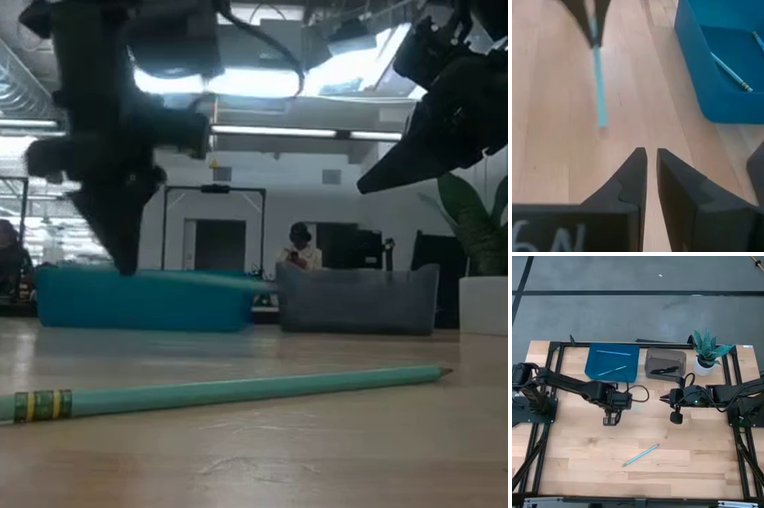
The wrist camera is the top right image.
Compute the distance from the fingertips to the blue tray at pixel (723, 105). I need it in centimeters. 20.0
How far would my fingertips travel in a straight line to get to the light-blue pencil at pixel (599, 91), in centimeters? 21.0
